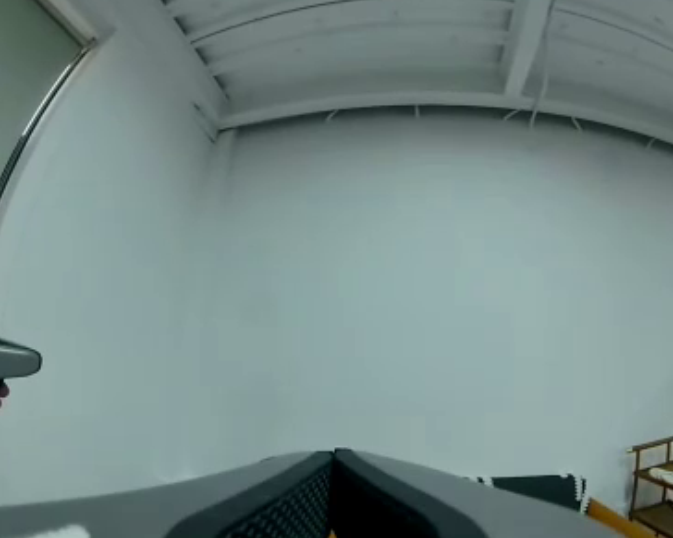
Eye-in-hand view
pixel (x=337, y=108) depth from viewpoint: 1.74 meters
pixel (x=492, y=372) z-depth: 1.13 meters
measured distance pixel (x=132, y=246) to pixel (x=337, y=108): 1.45 meters
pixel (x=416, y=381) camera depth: 1.19 meters
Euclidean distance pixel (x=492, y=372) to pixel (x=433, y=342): 0.31 meters
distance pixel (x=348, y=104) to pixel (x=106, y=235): 1.54 meters
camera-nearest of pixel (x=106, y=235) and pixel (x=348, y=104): pixel (x=106, y=235)
